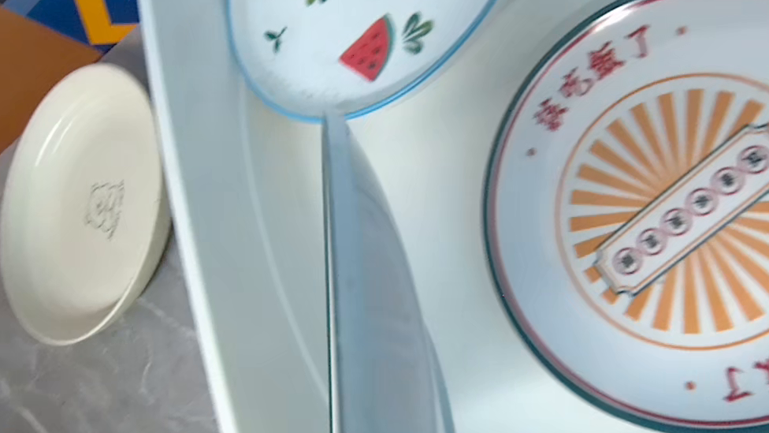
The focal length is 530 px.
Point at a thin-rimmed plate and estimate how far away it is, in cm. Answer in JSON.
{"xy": [83, 196], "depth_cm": 43.3}
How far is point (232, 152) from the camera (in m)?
0.28
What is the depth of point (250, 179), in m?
0.29
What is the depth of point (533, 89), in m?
0.26
